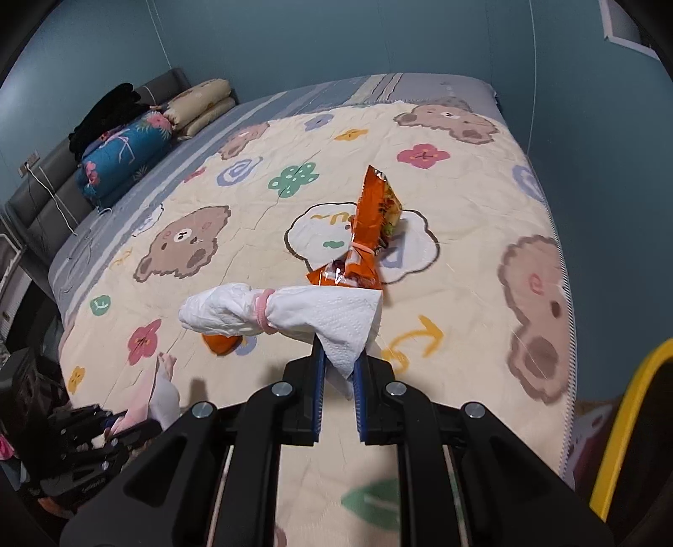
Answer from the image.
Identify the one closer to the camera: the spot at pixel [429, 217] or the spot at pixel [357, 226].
spot at pixel [357, 226]
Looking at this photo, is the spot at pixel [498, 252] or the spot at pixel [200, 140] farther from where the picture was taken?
spot at pixel [200, 140]
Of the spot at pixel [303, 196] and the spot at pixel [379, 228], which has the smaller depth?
spot at pixel [379, 228]
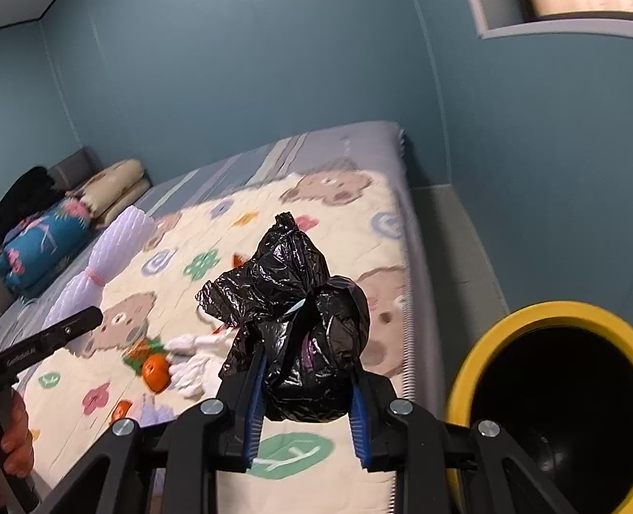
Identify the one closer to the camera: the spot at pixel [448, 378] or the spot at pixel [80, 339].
spot at pixel [80, 339]
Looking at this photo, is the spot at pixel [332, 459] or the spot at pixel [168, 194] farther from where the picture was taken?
spot at pixel [168, 194]
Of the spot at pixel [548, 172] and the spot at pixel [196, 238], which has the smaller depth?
spot at pixel [548, 172]
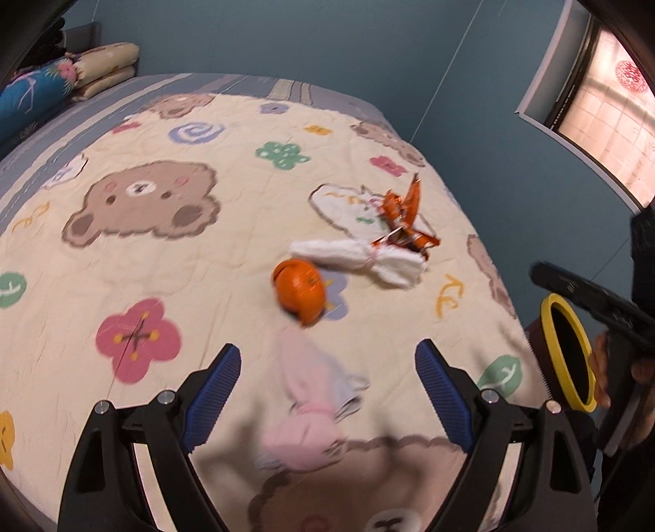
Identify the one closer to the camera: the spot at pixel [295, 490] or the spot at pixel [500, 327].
spot at pixel [295, 490]
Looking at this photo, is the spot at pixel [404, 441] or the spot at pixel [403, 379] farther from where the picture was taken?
spot at pixel [403, 379]
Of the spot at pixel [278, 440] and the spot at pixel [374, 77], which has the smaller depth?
spot at pixel [278, 440]
